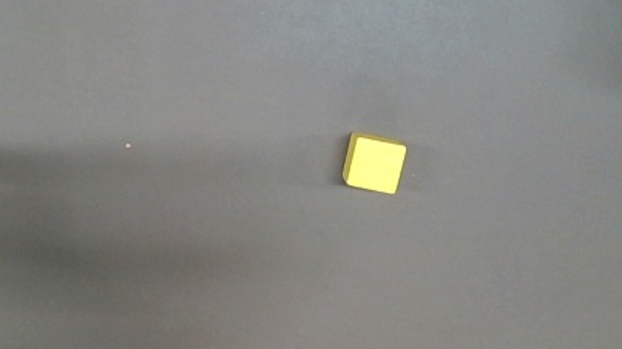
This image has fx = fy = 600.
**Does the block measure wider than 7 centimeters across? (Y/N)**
N

